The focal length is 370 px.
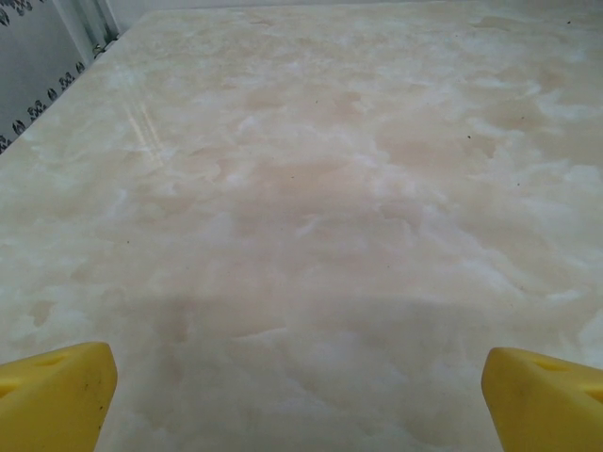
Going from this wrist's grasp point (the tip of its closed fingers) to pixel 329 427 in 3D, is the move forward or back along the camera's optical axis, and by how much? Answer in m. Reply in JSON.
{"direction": "forward", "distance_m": 0.038}

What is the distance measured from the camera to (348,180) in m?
0.213

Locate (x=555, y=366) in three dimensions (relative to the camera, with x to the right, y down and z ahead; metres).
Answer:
(0.056, 0.029, 0.078)

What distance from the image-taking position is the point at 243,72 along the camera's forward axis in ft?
1.009

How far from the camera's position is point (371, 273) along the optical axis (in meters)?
0.172

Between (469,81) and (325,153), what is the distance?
13.1cm

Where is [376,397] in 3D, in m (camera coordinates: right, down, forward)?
(0.030, 0.063, 0.137)

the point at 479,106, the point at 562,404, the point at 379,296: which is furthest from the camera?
the point at 479,106

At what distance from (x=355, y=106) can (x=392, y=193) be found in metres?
0.088

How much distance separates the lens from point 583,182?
197mm

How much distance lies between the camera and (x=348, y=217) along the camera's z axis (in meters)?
0.196

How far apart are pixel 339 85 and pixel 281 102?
4.7cm

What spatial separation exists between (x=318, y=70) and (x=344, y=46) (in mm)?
46

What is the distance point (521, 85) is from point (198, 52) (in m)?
0.270

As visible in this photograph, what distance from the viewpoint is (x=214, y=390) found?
0.473 ft

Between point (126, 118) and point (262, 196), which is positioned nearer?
point (262, 196)

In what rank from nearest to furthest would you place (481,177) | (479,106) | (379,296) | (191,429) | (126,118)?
(191,429) → (379,296) → (481,177) → (479,106) → (126,118)

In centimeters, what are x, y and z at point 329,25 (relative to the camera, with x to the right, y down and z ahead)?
(3.3, -19.5, 35.3)

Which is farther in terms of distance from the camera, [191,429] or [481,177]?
[481,177]

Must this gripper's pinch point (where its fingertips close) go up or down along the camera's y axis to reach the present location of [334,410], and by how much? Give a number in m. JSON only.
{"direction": "down", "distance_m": 0.032}

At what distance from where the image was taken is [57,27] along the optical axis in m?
0.392

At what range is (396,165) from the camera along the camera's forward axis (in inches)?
8.60

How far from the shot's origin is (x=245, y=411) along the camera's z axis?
138mm

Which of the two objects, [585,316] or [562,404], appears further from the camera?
[585,316]

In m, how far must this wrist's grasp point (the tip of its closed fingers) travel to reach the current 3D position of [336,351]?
0.060

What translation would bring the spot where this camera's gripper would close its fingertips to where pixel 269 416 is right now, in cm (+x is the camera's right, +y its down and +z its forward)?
(-1.0, 3.5, 4.2)

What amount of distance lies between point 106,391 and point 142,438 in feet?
0.186
